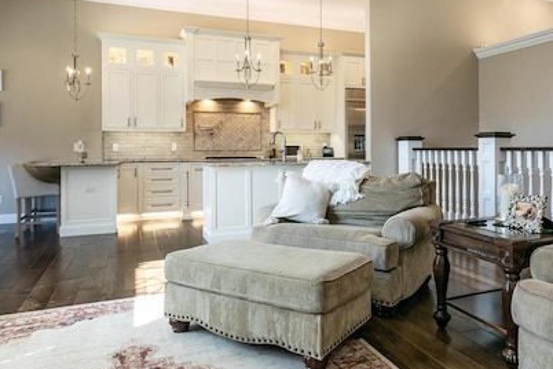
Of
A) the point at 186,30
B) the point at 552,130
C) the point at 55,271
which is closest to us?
the point at 55,271

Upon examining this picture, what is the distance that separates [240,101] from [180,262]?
5.61 metres

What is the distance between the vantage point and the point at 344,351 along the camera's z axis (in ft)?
7.35

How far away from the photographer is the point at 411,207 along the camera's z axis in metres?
3.17

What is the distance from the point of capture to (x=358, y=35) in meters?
8.13

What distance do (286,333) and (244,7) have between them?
648 centimetres

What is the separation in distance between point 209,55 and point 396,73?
10.4 ft

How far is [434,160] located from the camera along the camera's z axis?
16.1ft

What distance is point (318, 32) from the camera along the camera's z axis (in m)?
7.97

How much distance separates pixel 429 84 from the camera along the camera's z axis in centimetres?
554

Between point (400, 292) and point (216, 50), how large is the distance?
18.2 feet

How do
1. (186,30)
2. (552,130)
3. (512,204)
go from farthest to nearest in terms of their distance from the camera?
(186,30), (552,130), (512,204)

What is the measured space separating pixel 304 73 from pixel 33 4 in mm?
4155

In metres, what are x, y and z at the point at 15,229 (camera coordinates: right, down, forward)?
(-3.29, 0.56, 6.16)

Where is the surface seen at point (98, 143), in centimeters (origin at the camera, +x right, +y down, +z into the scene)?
(-268, -64, 711)

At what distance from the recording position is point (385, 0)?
526 centimetres

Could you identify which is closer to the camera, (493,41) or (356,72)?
(493,41)

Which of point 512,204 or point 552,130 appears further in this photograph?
point 552,130

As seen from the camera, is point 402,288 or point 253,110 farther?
point 253,110

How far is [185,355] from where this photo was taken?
7.53ft

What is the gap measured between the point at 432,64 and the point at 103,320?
4.74m

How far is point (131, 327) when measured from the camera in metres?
2.72

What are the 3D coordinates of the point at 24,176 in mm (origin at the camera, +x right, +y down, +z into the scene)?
(-2964, -105, 5679)
